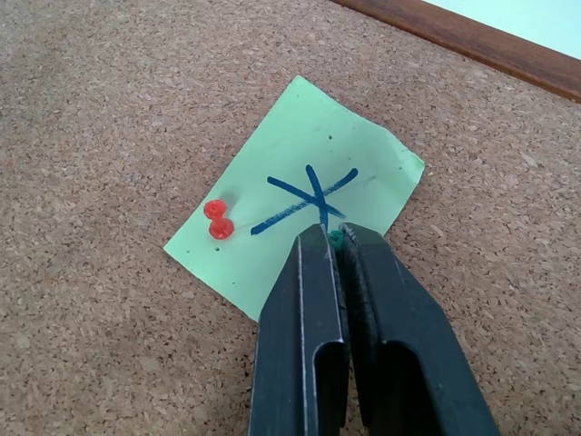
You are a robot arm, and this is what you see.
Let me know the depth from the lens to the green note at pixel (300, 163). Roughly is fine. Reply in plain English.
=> Somewhere near 118 mm.
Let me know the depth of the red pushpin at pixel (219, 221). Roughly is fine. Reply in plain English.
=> Somewhere near 105 mm.
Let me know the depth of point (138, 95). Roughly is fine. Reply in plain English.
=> Somewhere near 138 mm.
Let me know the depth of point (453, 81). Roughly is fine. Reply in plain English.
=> Somewhere near 131 mm.
